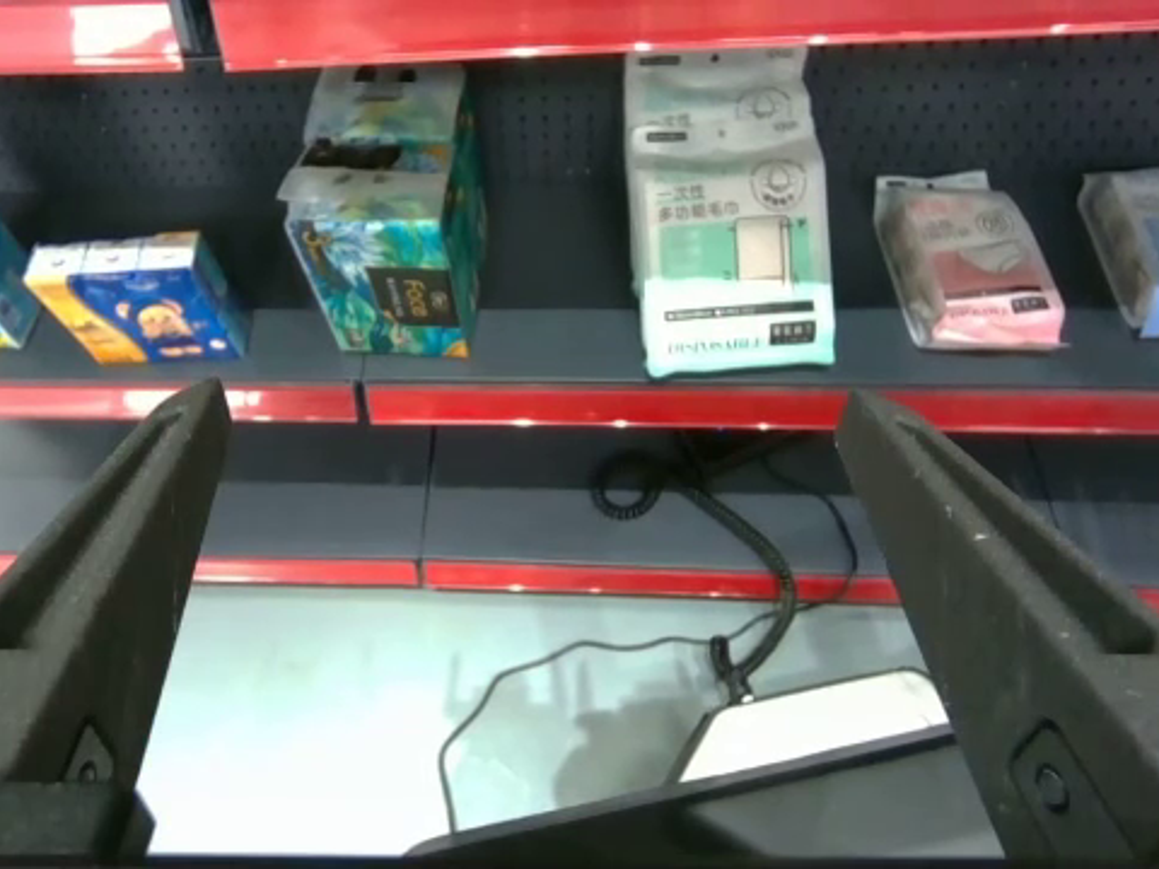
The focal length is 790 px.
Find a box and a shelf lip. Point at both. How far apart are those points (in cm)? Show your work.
Box: at (134, 290), depth ≈ 69.7 cm
Shelf lip: at (129, 37), depth ≈ 44.4 cm
Offset across the image ≈ 14.6 cm
Depth offset = 69.7 − 44.4 = 25.3 cm
Distance = √(offset across the image² + depth offset²) = √(14.6² + 25.3²) = 29.2 cm
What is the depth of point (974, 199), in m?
0.784
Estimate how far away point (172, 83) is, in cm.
82.3
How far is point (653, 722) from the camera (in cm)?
109.5
